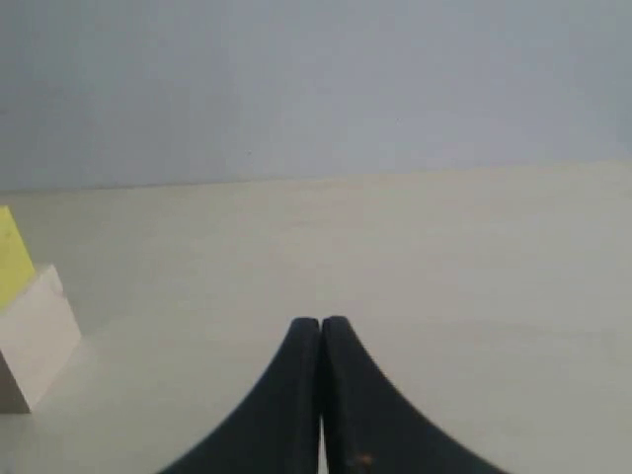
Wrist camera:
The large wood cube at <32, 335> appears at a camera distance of 36.3 centimeters.
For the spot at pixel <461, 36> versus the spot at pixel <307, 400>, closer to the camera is the spot at pixel <307, 400>.
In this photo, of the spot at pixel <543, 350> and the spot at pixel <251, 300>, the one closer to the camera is the spot at pixel <543, 350>.
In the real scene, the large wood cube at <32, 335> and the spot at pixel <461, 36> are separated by 56.4 centimeters, point to point.
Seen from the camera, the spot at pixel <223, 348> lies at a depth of 40.8 centimeters.
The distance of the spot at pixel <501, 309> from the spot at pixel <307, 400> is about 39.0 centimeters.
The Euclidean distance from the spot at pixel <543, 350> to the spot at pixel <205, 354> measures 27.0 centimeters.
